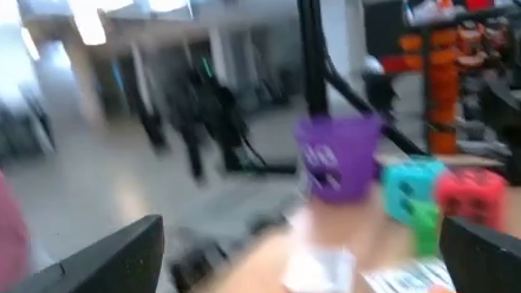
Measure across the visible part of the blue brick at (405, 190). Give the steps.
True size: about 10.0 cm
Endpoints: (394, 218), (420, 157)
Size in pixels = sqrt((420 - 394)^2 + (218 - 157)^2) = 66 px
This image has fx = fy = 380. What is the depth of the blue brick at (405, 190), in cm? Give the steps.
Distance from the camera = focal length * true size / size in pixels = 380 * 10.0 / 66 = 57.6 cm
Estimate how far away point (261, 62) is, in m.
4.273
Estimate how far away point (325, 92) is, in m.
0.767
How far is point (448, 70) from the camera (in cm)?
249.1
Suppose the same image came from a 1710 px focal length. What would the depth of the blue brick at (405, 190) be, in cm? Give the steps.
Distance from the camera = focal length * true size / size in pixels = 1710 * 10.0 / 66 = 259.1 cm
